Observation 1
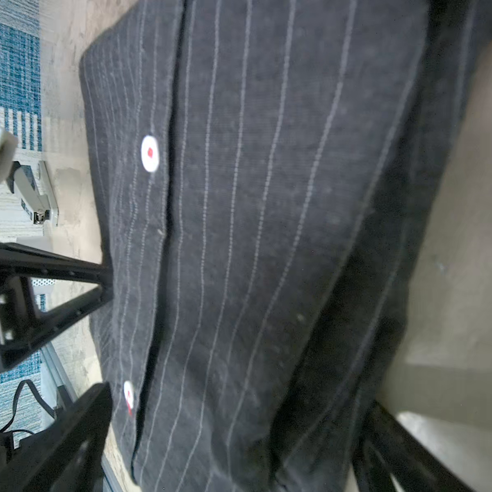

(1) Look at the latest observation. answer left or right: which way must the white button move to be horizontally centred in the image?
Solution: Right
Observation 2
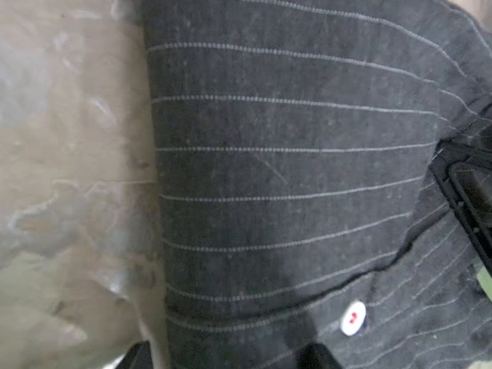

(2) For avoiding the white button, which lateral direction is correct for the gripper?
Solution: Left
